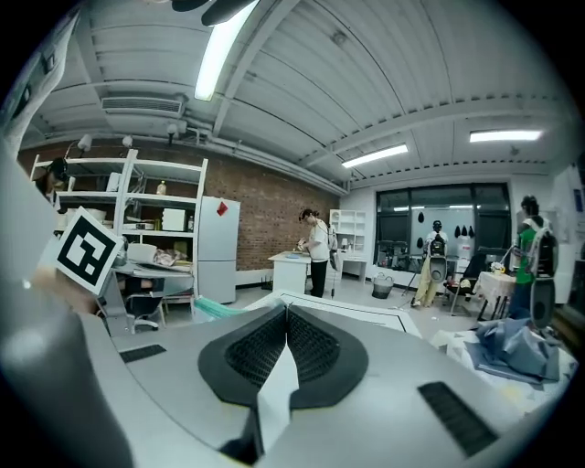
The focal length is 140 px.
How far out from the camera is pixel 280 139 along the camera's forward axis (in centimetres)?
226.6

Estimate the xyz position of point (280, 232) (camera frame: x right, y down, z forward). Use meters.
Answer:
(-0.186, -0.125, 2.996)

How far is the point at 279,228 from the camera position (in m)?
2.971

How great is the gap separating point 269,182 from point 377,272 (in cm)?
347.4

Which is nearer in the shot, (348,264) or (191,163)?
(191,163)

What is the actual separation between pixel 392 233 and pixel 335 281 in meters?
2.021

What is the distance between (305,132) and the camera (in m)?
2.027

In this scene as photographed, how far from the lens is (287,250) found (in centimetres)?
313.6

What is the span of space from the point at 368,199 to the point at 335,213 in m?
1.083

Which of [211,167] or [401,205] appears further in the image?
[401,205]

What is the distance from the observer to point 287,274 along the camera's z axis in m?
1.907

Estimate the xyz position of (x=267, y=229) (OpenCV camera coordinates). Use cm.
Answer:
(-43.9, -17.5, 281.1)

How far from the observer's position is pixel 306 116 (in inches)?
65.62

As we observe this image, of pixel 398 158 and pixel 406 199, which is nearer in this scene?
pixel 398 158

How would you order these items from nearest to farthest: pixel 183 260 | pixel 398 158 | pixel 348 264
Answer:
pixel 183 260 → pixel 398 158 → pixel 348 264

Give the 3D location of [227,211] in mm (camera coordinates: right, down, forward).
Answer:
(-831, -363, 1753)

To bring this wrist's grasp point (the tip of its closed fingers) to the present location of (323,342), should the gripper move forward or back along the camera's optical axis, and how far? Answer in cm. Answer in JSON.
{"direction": "back", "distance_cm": 2.0}

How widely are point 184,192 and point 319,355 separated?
2.581 m

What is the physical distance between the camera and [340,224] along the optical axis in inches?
137.28

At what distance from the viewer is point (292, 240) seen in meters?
3.194

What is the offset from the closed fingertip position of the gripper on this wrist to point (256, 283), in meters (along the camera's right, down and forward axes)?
(-0.651, 0.876, 2.589)

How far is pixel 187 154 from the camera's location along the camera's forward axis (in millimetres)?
1813

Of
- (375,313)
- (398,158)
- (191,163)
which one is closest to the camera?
(375,313)

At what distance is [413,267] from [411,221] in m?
1.146

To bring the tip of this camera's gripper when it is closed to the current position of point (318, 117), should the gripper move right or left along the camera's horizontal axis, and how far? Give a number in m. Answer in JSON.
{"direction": "right", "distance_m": 0.458}

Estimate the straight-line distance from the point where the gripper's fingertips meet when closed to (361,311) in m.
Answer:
0.516

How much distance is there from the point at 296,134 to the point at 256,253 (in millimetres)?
2364
